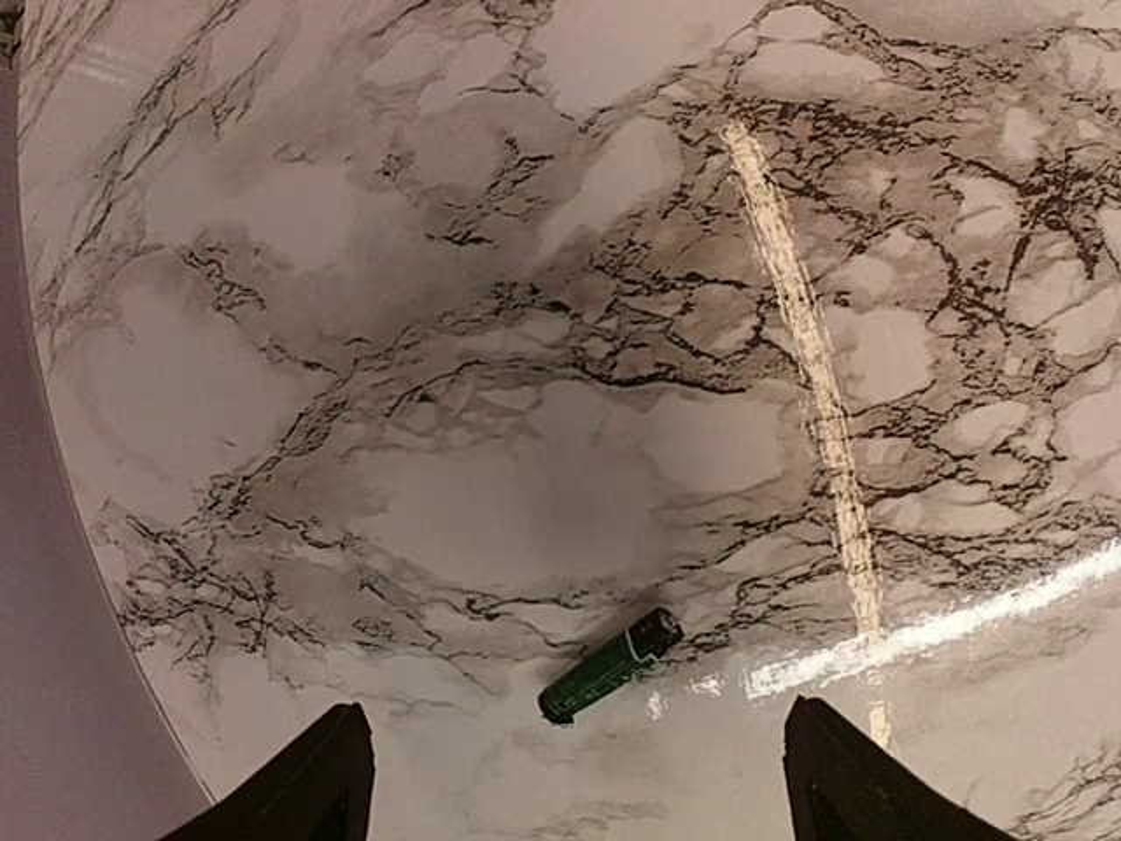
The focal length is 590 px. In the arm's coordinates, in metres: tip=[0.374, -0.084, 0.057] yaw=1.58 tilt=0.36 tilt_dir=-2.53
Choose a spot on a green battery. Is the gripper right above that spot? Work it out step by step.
Green battery: pixel (633, 652)
Going straight down, the gripper lands at: (617, 628)
Offset right in the picture ≈ 0.005 m
Offset up in the picture ≈ -0.005 m
Picture right, in the arm's axes = (cos(yaw), sin(yaw)) = (cos(1.58), sin(1.58)) = (-0.009, 1.000)
Picture up, in the arm's axes = (-sin(yaw), cos(yaw)) = (-1.000, -0.009)
Move = offset right × picture right + offset up × picture up = 0.005 × (-0.009, 1.000) + (-0.005) × (-1.000, -0.009) = (0.005, 0.005) m
New position = tip + move = (0.374, -0.084) + (0.005, 0.005) = (0.379, -0.079) m
Distance to move = √(0.005² + 0.005²) = 0.007 m
Lined up (within 0.02 m)? 0.007 < 0.02, so yes
